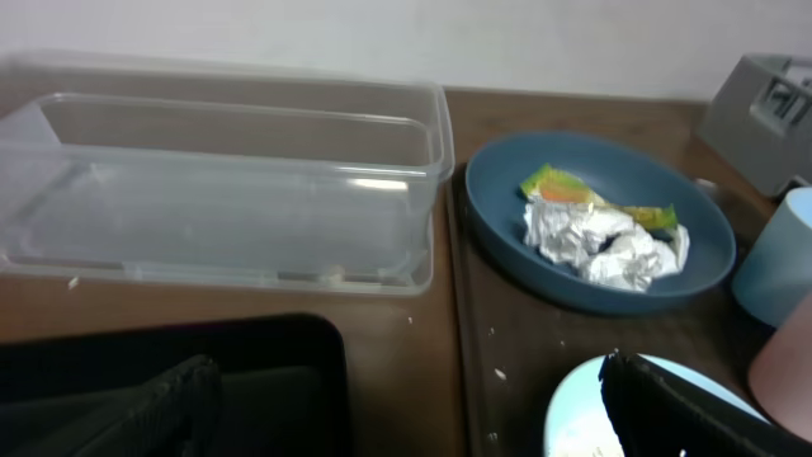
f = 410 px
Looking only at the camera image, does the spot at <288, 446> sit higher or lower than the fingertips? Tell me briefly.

The spot at <288, 446> is lower in the camera image.

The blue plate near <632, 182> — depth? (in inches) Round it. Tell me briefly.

Around 15 inches.

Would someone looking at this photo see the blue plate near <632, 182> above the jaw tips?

Yes.

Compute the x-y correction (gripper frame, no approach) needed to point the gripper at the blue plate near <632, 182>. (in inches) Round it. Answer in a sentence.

Shift 8 inches to the right and 2 inches down.

